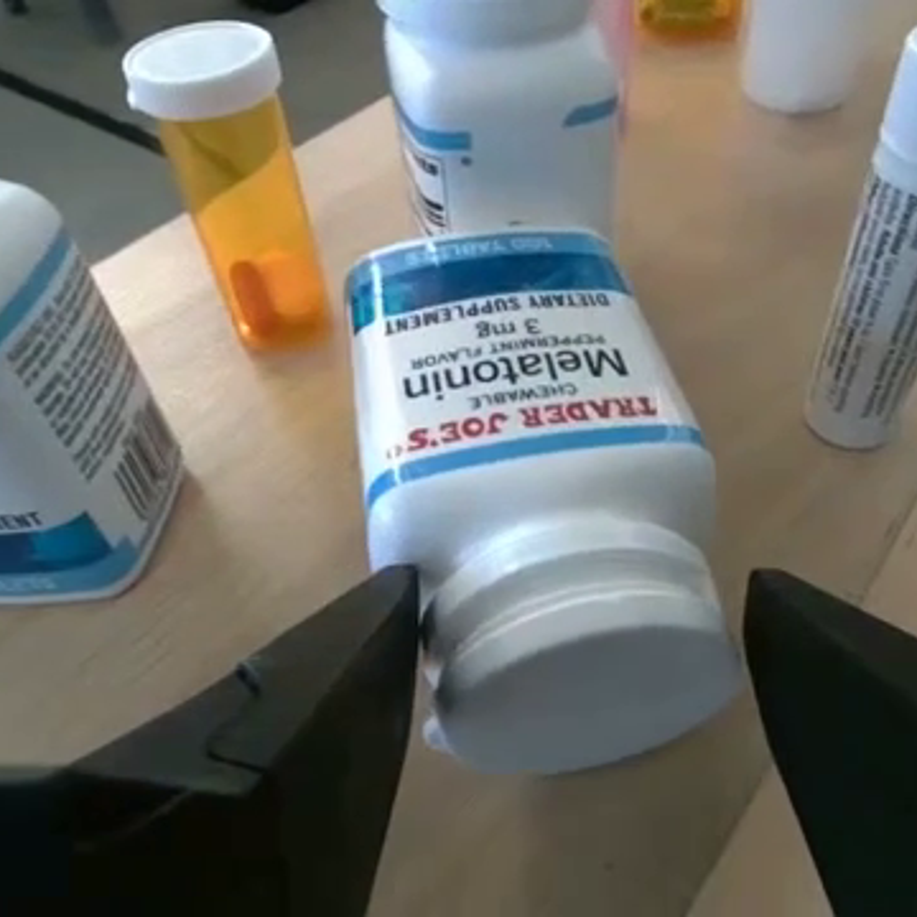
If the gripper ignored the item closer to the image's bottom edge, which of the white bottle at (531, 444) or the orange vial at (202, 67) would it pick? The orange vial.
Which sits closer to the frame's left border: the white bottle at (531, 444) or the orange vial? The orange vial.
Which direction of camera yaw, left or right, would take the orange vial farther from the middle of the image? Right.
